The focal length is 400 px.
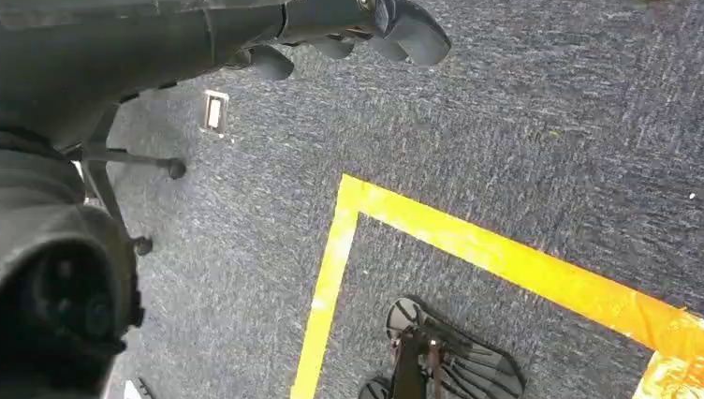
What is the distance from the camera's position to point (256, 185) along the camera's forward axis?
0.97 m

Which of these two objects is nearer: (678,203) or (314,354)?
(678,203)

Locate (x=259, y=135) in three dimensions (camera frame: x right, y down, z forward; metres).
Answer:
(-0.221, -0.154, 0.953)

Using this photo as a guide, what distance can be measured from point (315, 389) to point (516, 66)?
2.473 ft

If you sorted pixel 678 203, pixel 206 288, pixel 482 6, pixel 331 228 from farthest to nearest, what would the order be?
pixel 206 288 → pixel 331 228 → pixel 482 6 → pixel 678 203

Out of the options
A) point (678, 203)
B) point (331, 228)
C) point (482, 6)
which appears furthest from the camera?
point (331, 228)

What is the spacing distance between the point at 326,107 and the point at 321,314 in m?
0.43

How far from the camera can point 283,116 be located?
894mm

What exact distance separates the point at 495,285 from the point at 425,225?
0.14 metres

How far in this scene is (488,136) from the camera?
1.970ft

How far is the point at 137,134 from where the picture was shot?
4.523 ft

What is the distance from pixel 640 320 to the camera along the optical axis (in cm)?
49.8

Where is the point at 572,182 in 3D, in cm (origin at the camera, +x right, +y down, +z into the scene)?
(29.2, -2.3, 53.4)

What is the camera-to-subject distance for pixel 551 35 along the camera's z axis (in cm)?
53.5

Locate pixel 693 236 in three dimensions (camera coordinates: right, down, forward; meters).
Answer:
(0.390, 0.042, 0.461)

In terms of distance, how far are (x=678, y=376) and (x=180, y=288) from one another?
1203 mm

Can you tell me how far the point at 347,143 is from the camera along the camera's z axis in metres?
0.78

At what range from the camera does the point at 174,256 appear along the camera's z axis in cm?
125.9

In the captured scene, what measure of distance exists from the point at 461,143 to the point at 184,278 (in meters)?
0.96

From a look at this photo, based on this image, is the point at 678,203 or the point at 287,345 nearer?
the point at 678,203

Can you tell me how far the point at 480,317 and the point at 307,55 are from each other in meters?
0.60

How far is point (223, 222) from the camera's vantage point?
1.08 meters

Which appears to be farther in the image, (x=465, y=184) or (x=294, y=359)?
(x=294, y=359)
